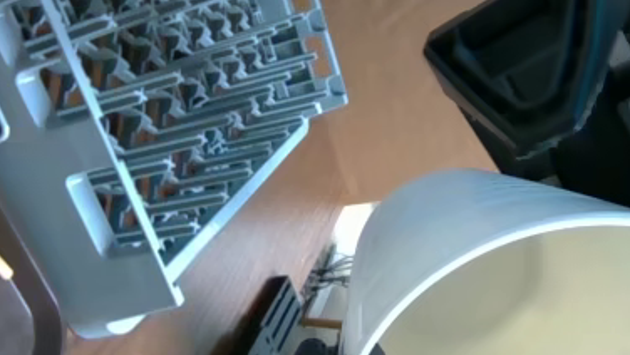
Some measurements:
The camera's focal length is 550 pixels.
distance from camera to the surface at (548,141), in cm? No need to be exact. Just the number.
13
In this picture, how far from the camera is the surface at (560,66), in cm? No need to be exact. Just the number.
14
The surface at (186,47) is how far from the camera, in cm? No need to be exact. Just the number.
59
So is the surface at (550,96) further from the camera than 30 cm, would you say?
no
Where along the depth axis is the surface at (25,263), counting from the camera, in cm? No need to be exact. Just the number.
37
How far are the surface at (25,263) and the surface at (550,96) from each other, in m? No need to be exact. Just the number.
0.36
